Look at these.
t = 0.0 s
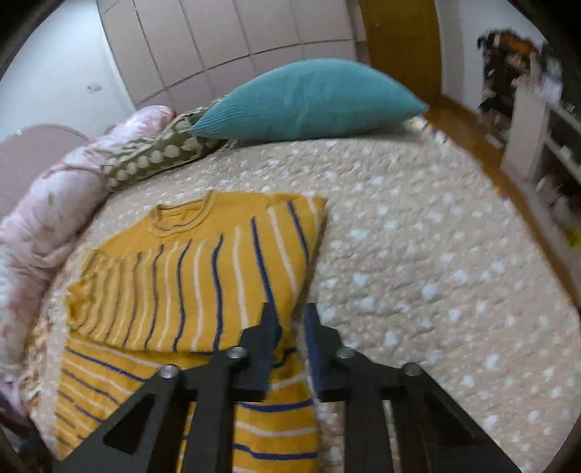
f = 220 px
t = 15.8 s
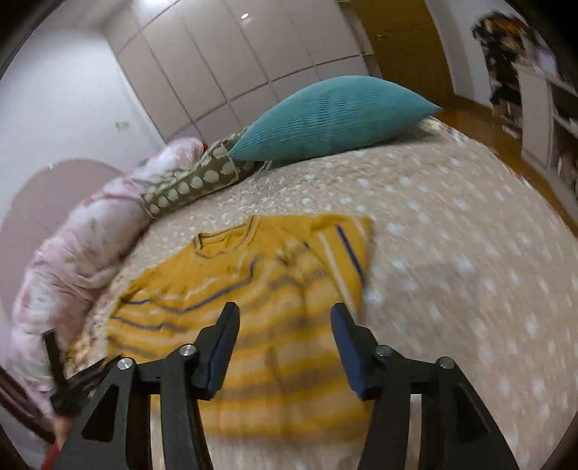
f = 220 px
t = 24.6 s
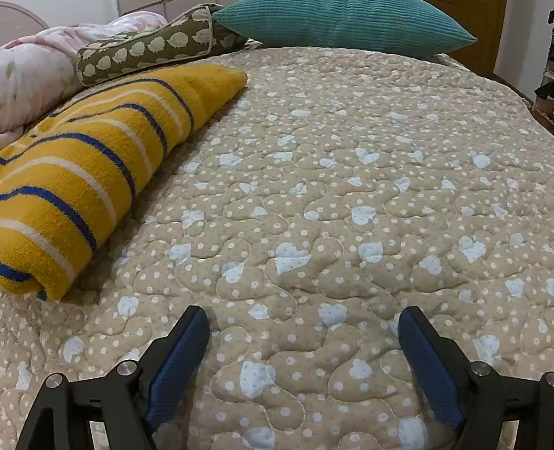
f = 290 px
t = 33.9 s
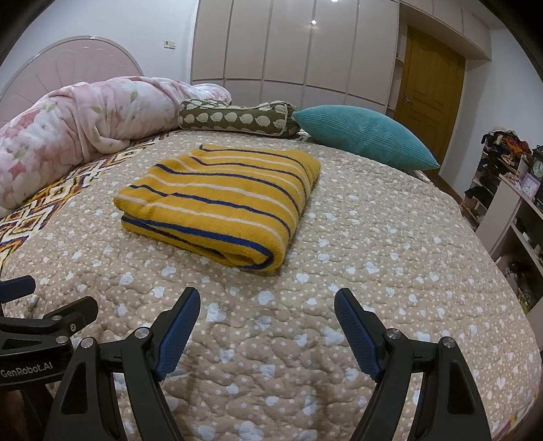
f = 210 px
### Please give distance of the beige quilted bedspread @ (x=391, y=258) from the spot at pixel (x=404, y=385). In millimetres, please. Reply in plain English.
Best guess: 210 millimeters.

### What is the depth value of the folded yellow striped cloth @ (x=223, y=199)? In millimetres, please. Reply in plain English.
I'd estimate 196 millimeters.

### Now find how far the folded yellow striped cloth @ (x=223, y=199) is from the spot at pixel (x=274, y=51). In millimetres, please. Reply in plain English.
Best guess: 2154 millimeters.

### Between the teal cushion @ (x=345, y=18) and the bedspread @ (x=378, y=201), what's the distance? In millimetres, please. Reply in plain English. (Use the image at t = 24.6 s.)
Best guess: 360 millimeters.

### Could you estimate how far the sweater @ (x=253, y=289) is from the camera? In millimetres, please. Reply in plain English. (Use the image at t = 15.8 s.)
Looks like 211 millimeters.

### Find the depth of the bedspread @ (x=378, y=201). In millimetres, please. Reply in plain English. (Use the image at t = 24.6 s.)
Looks like 154 millimeters.

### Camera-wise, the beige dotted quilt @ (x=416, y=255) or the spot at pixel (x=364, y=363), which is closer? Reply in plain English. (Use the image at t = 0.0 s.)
The spot at pixel (x=364, y=363), I think.

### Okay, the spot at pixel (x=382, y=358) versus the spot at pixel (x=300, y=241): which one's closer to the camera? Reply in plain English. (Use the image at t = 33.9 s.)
Looks like the spot at pixel (x=382, y=358).

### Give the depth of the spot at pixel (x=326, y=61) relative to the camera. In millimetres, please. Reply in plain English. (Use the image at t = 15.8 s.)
About 1331 millimeters from the camera.

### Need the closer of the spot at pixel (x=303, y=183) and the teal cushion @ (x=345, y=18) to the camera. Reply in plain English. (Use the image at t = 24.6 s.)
The nearer one is the spot at pixel (x=303, y=183).

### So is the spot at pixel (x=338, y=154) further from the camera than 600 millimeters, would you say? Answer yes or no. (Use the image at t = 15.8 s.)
no

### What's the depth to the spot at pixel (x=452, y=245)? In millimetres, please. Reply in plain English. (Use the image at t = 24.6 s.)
Depth: 126 millimeters.

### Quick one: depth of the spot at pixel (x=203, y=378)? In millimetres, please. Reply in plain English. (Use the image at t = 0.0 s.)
The camera is 61 millimeters from the spot at pixel (x=203, y=378).

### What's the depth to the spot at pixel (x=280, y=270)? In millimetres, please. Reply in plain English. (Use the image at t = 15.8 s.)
Looks like 211 millimeters.

